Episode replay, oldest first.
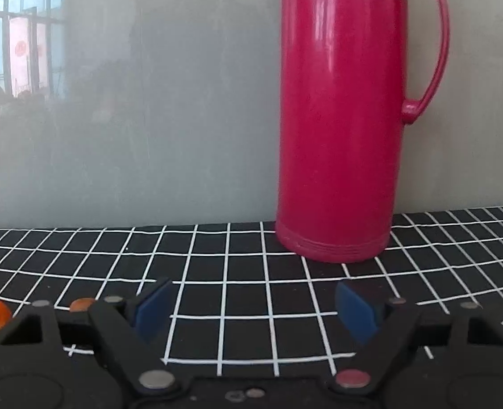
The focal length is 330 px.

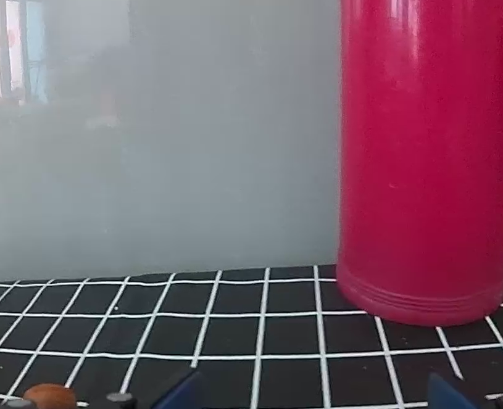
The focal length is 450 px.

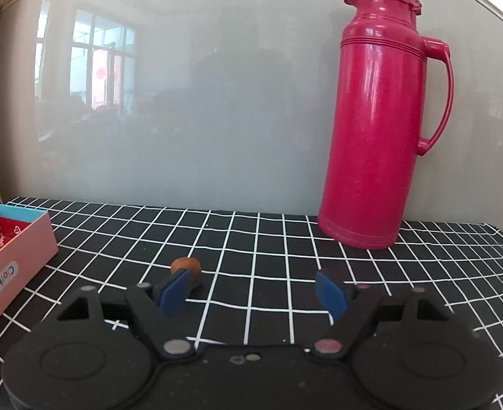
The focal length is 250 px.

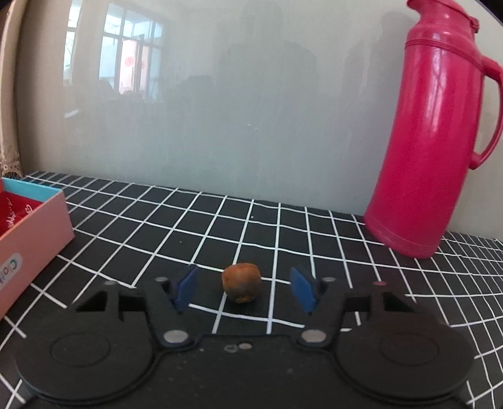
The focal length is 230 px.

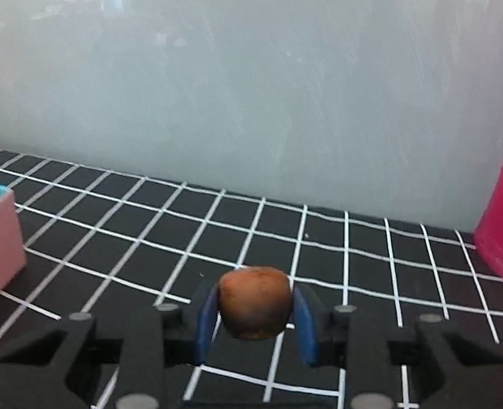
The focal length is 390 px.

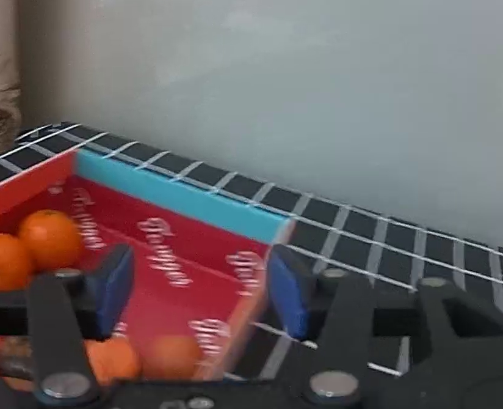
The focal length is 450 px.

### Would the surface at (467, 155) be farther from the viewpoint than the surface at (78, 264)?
yes

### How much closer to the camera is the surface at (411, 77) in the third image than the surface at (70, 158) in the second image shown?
14.0 cm

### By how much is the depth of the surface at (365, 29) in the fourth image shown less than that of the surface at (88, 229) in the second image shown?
17.1 cm

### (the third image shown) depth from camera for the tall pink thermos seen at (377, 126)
~27.9 cm

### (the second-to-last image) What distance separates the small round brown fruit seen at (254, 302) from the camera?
~11.6 cm

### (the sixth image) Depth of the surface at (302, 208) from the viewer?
~41.8 cm

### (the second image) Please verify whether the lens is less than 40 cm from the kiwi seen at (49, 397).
yes

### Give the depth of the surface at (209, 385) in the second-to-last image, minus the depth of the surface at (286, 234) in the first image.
-16.1 cm

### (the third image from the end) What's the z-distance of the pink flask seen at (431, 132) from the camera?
~19.9 cm

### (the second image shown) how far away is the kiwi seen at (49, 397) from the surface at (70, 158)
~23.5 cm

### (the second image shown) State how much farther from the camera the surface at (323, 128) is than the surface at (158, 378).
~11.3 cm

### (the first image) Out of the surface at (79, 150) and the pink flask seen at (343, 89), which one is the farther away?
the surface at (79, 150)

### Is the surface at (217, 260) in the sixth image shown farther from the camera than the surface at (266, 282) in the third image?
yes

